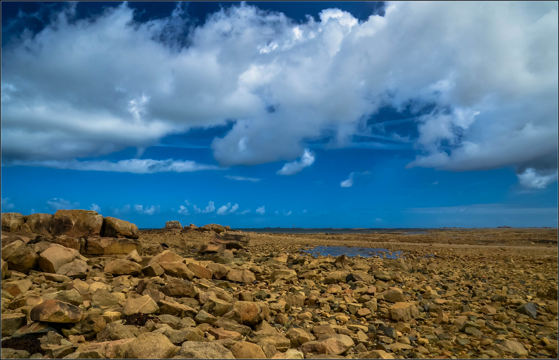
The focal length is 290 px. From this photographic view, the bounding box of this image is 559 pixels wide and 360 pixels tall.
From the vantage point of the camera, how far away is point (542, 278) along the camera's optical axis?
9891 mm

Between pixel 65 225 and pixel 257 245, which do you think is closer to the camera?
pixel 65 225

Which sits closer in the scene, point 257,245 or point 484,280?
point 484,280

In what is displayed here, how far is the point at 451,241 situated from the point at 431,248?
9982 millimetres

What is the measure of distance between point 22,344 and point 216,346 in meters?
2.92

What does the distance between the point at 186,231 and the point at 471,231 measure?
193ft

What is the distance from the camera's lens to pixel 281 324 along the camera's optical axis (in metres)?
5.93

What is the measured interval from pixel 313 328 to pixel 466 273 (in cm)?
874

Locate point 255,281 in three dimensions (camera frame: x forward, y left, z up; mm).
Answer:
(9883, 823, -3467)

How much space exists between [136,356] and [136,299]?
78.5 inches

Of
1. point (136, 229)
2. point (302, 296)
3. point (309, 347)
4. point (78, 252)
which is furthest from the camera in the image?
point (136, 229)

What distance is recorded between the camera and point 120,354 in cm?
398

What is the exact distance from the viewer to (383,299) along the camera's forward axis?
757 cm

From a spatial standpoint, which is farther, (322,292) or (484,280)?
(484,280)

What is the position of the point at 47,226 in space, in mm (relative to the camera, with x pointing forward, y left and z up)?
(11031, 8810, -1780)

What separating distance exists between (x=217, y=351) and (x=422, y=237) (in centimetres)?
4394

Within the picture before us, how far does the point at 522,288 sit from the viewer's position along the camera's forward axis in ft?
29.1

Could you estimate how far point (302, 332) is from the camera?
5.14m

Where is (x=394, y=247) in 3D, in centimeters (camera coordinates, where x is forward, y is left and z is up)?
(2484, -983, -581)

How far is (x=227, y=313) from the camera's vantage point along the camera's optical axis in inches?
223

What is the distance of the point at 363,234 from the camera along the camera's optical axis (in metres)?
53.5

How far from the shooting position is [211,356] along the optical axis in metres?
3.86

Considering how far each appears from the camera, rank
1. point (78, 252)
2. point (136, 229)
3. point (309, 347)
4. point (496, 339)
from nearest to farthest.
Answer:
point (309, 347)
point (496, 339)
point (78, 252)
point (136, 229)
